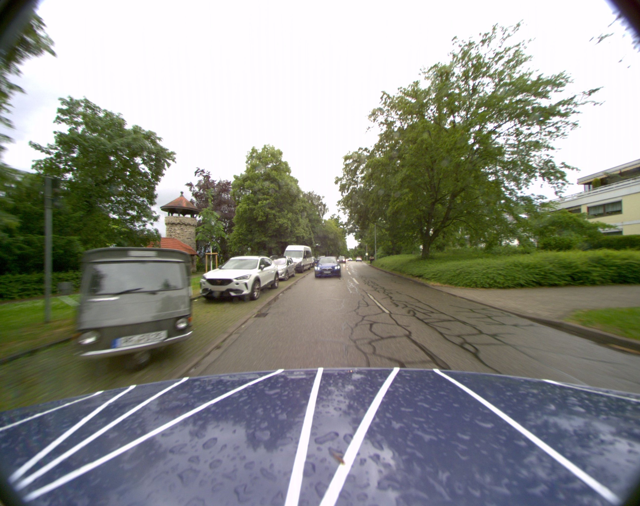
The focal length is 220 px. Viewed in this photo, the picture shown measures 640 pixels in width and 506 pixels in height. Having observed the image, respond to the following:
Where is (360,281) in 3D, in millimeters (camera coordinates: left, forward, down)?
(-2397, 13849, 1605)

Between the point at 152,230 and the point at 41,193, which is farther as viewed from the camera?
the point at 152,230

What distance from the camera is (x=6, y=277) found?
42.7 ft

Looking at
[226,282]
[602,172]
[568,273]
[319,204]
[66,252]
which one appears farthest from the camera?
[319,204]

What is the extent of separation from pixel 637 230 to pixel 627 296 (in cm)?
2182

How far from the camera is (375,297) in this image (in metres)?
8.64

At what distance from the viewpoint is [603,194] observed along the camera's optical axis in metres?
22.6

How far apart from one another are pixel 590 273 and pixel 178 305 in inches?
580

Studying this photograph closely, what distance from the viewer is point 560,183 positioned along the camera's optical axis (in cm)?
1294

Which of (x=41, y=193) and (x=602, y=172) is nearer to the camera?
(x=41, y=193)

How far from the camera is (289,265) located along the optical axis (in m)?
14.5

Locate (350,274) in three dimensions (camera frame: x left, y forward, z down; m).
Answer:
(-2.44, 18.88, 1.58)

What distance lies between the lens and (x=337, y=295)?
916 centimetres

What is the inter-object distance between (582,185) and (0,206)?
44.1 metres

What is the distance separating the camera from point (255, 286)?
25.3 ft

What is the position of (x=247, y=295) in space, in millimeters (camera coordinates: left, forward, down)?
(2377, 7195, 1270)

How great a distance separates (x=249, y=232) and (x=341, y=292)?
64.3ft

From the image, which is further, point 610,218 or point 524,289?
point 610,218

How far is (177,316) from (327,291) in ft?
25.0

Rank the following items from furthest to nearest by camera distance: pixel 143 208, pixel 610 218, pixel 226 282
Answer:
pixel 610 218 → pixel 143 208 → pixel 226 282

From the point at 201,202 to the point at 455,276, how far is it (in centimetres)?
3749

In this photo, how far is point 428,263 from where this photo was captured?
16100 millimetres

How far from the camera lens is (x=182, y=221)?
28079 mm
